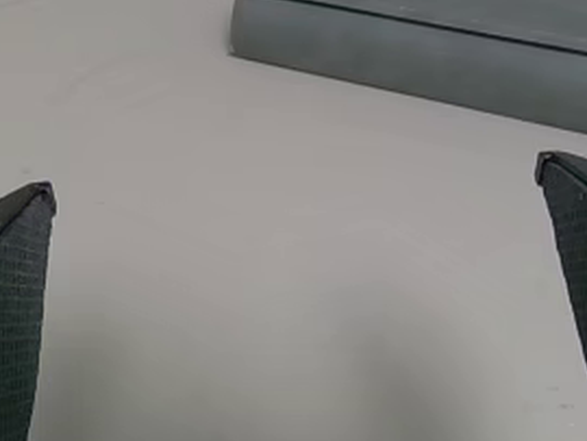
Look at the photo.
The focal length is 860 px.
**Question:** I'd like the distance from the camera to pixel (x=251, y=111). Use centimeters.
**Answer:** about 29.6 centimeters

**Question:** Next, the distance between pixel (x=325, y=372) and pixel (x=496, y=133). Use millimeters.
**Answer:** about 118 millimeters

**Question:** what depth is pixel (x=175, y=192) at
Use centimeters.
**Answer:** about 26.1 centimeters

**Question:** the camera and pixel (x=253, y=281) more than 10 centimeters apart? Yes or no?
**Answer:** yes

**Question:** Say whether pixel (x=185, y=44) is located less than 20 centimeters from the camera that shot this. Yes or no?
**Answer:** no

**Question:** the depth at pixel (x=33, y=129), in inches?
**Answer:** about 11.2 inches

